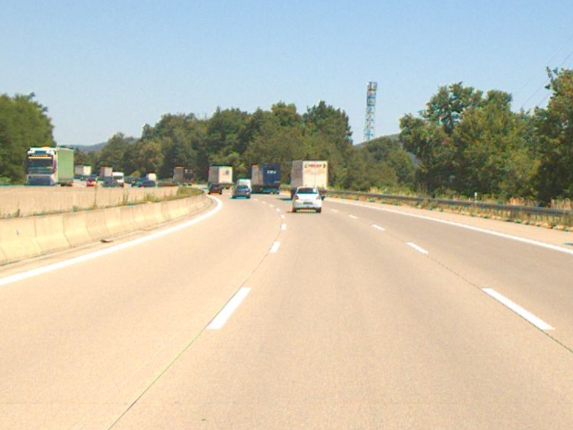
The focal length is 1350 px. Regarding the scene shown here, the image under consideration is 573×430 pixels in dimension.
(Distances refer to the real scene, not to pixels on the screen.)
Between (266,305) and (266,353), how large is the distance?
527 centimetres

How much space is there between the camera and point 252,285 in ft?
71.1

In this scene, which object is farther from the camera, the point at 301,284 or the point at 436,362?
the point at 301,284

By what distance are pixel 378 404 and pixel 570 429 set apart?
1591mm

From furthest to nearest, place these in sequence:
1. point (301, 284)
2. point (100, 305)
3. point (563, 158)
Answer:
1. point (563, 158)
2. point (301, 284)
3. point (100, 305)

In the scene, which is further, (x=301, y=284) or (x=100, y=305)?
(x=301, y=284)

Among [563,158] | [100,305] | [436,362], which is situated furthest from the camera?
[563,158]

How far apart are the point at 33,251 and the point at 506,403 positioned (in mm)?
21496

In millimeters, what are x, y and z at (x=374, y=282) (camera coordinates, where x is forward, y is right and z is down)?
(22521, 1474, 1057)

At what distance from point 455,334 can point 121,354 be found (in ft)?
12.0

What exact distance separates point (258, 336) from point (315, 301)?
4563mm

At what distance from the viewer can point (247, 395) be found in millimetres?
10296

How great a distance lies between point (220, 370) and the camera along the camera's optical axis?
11572mm

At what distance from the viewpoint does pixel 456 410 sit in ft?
30.9

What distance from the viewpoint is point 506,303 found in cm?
1815

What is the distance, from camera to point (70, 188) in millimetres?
48930

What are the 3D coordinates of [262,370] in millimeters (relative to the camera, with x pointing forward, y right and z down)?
(11558, -196, 1255)

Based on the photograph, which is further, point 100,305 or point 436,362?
point 100,305

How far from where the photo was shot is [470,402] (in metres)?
9.75

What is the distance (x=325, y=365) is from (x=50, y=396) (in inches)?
104

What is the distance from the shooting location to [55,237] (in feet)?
109

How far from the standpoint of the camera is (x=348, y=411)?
30.8 ft

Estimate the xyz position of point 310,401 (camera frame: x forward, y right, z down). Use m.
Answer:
(9.93, 0.18, 1.29)
